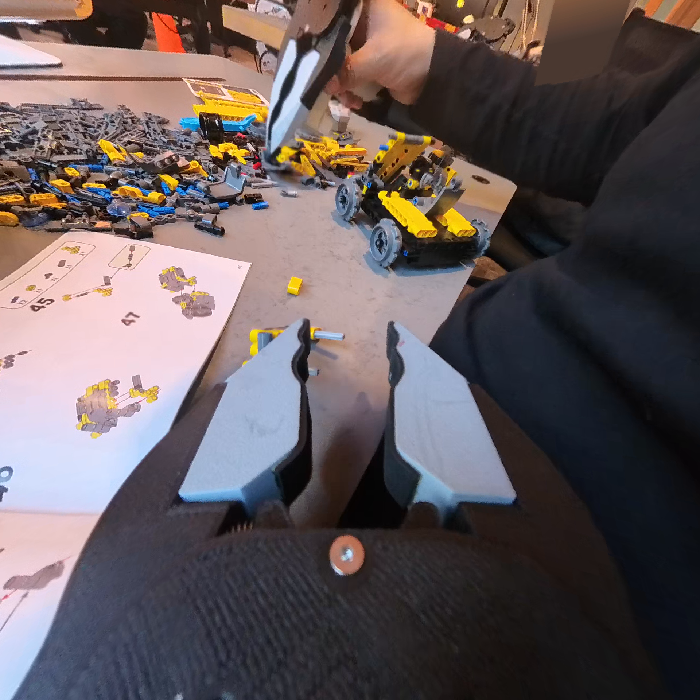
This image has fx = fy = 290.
Q: how far away is the open instruction sheet located at (113, 341) from the camera in this shot
Answer in cm. Just the number.
A: 15.7
Q: what's the gap in depth from the grey axle located at (329, 335) to the grey table located at (322, 257)
Answer in cm. Just the number.
A: 7.7
Q: Which has the larger distance to the camera, the point at (471, 362) or the single yellow brick located at (295, 285)?
A: single yellow brick located at (295, 285)
Q: distance camera the point at (363, 50)
Answer in cm. Just the number.
A: 28.9
Q: For this image, is the camera closer to the point at (67, 566) or not, when compared with the point at (20, 203)? Answer yes or no.
A: Yes.
Q: What's the front-to-back distance from the point at (265, 271) to the point at (74, 133), relative to the camera? Answer in cm. Just the number.
A: 5.1
Q: how far the point at (265, 271) from the grey table located at (322, 257)
Answer in cm. Just the number.
A: 5.5
Q: Let me know the depth of the point at (240, 74). Answer in cm. Just the number.
A: 63.0
